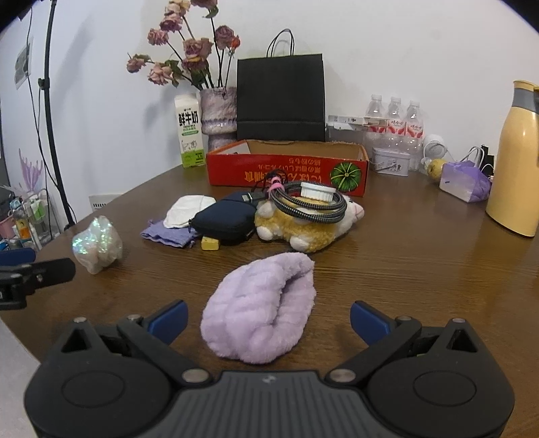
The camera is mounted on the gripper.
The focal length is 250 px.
Q: Determine whether the fluffy lilac towel near (x=255, y=317) is narrower than 200 mm.
A: yes
Q: Which is at a greater distance from the camera, the fluffy lilac towel near (x=255, y=317) or the white cloth near (x=188, y=206)?
A: white cloth
Q: Which of the bag near (x=281, y=93) or the plush toy near (x=306, y=236) is the shorter distance from the camera?
A: plush toy
